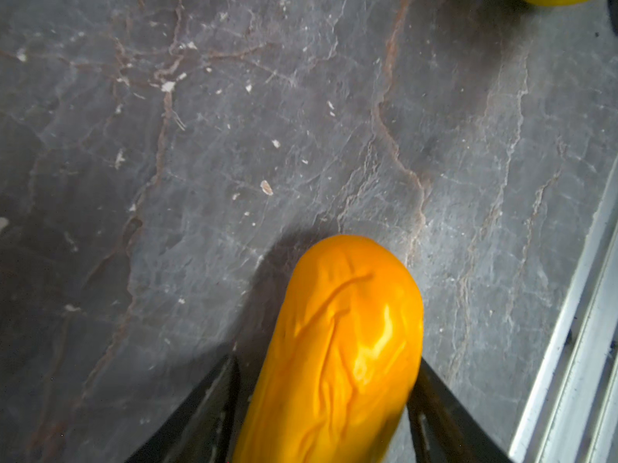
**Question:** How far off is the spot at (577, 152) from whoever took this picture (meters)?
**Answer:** 0.149 m

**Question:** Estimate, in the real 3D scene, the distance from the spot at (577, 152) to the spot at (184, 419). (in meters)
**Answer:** 0.229 m

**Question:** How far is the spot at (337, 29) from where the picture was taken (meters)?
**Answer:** 0.124 m

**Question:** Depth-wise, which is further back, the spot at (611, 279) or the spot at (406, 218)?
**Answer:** The spot at (611, 279)

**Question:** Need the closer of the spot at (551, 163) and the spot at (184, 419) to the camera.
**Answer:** The spot at (184, 419)

